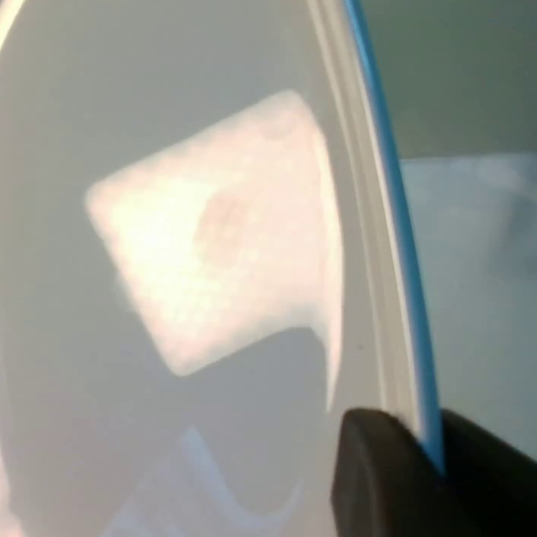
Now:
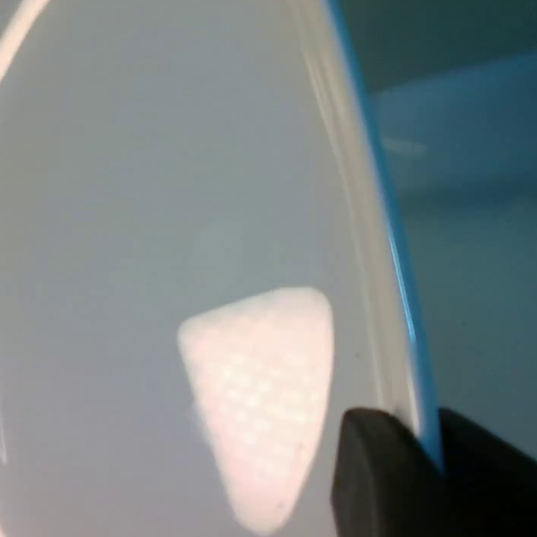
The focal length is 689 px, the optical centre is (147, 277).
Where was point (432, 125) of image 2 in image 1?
out of view
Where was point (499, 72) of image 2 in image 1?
out of view
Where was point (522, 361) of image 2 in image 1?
out of view
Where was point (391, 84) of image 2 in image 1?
out of view
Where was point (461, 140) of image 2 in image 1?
out of view
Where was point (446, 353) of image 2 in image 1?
out of view
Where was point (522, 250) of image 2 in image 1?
out of view
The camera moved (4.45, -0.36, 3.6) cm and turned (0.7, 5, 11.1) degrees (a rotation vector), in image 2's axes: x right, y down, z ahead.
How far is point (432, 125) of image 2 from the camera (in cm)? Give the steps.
Same point in image 1: out of view, so can't triangulate
Depth ≈ 29.9 cm
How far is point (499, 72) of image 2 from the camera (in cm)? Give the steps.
Same point in image 1: out of view, so can't triangulate
Depth ≈ 28.2 cm
